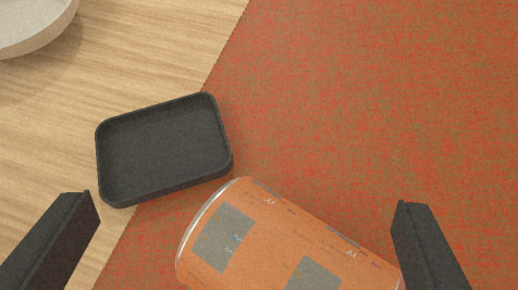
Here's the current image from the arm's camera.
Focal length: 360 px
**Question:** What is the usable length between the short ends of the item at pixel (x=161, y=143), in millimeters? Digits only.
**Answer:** 98

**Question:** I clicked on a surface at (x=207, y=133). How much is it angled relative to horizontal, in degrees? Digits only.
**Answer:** 0

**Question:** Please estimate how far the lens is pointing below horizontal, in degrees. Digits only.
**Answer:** 61

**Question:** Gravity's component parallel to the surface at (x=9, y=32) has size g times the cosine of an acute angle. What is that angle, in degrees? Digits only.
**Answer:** 90

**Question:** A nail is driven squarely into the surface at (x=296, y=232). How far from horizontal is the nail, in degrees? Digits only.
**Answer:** 63

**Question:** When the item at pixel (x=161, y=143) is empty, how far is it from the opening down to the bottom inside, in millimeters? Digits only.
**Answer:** 9

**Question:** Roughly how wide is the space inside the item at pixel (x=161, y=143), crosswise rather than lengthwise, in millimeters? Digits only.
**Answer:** 75

